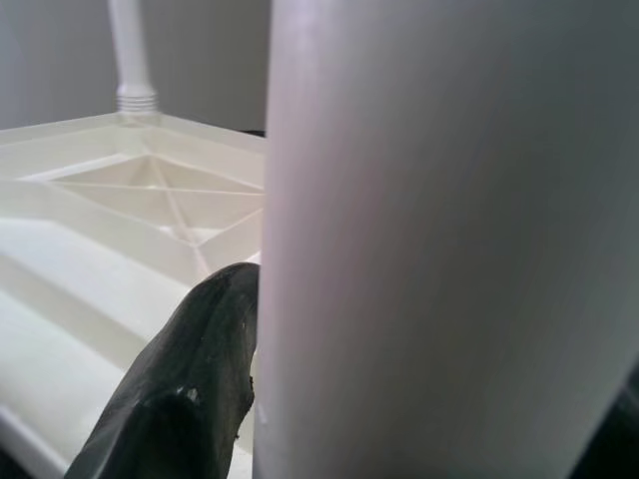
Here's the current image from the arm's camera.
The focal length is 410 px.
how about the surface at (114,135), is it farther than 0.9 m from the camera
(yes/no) no
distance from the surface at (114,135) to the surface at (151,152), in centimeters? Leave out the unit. 7.4
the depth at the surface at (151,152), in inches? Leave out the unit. 14.9
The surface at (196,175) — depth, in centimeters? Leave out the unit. 34.1
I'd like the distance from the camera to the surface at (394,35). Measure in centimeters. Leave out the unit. 4.6
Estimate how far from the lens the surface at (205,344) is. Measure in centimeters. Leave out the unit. 6.3
